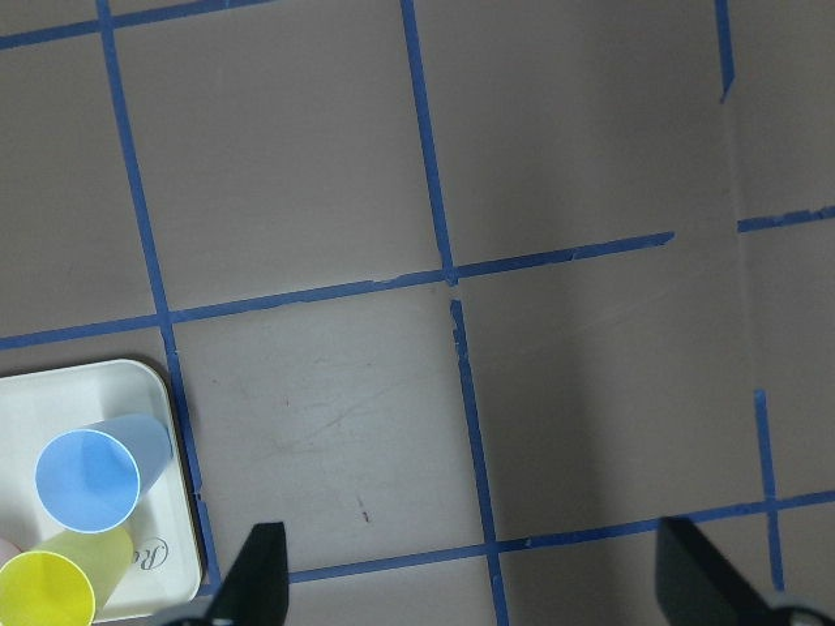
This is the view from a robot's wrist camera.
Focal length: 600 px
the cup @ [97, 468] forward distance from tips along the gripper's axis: 29.0 centimeters
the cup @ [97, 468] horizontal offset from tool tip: left by 25.9 centimeters
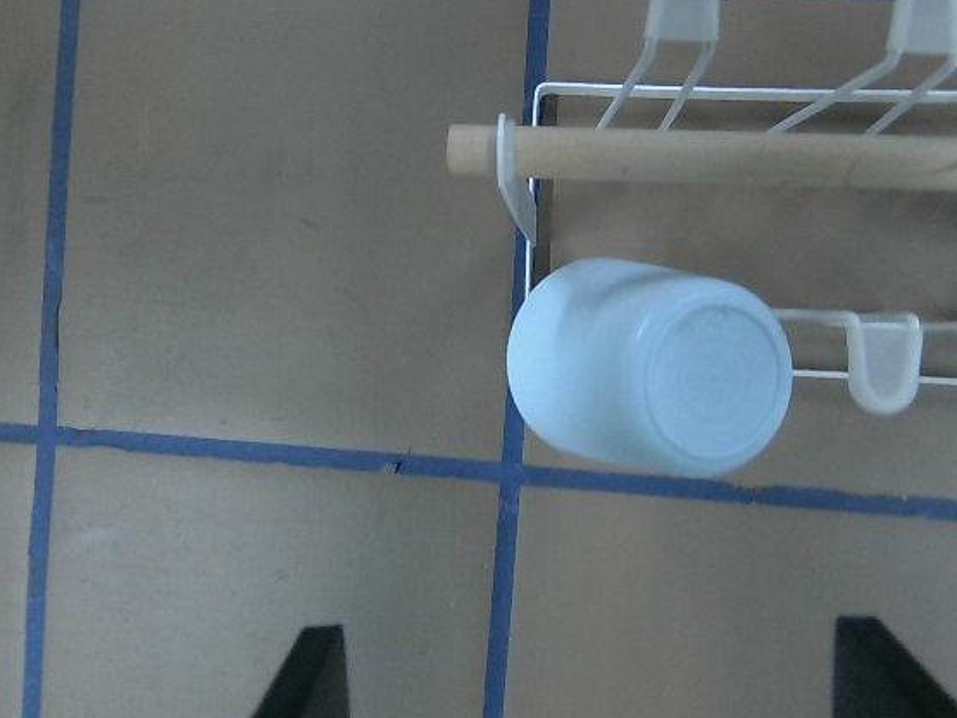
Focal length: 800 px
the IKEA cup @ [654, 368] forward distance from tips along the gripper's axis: 6.7 centimeters
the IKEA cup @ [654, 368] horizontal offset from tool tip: right by 2.3 centimeters
